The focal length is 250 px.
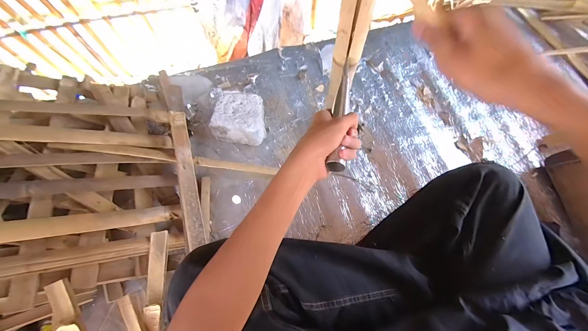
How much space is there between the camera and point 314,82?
2.500 ft

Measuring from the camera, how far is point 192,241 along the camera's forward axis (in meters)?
0.521

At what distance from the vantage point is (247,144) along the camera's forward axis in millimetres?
678

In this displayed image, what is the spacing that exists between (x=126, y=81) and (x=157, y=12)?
523mm

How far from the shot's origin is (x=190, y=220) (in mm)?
535

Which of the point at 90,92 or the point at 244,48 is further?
the point at 244,48

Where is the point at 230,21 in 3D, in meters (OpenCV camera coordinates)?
(-0.299, -0.680, 1.199)

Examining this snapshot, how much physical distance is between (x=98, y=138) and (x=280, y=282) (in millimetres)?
506

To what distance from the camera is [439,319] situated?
13.83 inches

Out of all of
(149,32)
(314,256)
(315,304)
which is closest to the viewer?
(315,304)

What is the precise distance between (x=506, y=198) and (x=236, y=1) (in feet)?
3.928

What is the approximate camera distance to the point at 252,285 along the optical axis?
322 millimetres

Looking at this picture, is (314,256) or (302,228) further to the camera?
(302,228)

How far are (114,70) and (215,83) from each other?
114.9cm

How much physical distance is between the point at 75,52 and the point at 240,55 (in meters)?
0.881

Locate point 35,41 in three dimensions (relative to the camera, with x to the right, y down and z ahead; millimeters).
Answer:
(-1262, -607, 1239)

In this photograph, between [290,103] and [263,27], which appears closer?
[290,103]

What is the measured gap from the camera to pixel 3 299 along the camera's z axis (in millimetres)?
397

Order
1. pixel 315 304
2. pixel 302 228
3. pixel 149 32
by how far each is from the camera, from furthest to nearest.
pixel 149 32, pixel 302 228, pixel 315 304

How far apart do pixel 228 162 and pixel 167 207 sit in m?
0.169

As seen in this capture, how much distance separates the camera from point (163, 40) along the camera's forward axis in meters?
1.412

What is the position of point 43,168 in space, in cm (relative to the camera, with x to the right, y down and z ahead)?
(-49.7, 0.6, 50.2)

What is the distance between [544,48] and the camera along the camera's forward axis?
0.777 m
